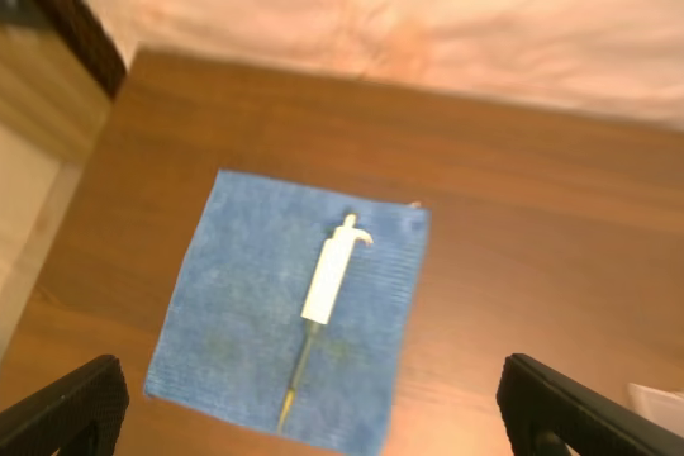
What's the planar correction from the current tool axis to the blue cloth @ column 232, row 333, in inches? Left 4 inches and down 10 inches
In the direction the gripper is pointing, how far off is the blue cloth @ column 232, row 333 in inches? 12 inches
